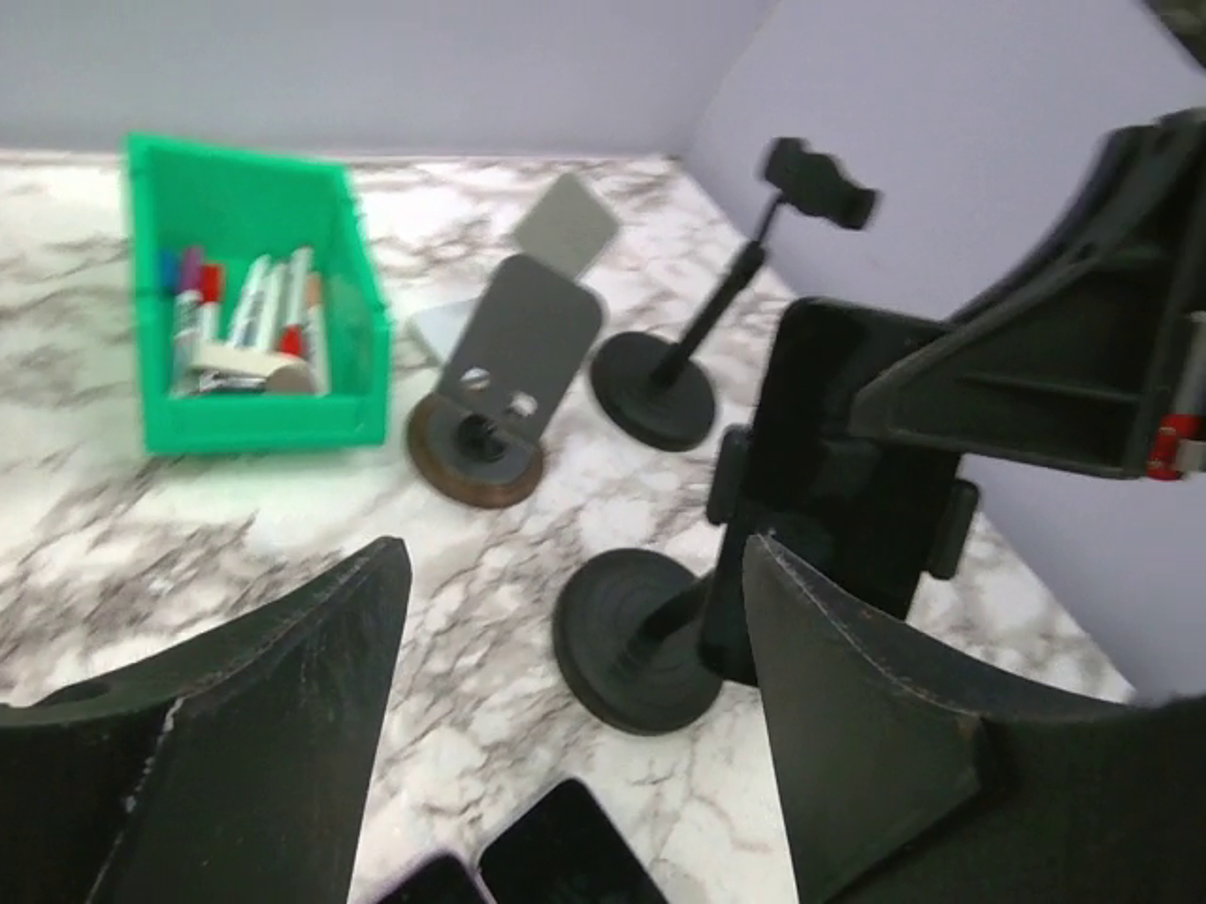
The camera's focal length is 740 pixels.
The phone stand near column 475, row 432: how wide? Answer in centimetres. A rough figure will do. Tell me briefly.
The estimated width of the phone stand near column 475, row 432 is 6 centimetres.

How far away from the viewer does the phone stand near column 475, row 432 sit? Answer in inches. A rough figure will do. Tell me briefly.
The phone stand near column 475, row 432 lies at roughly 18 inches from the camera.

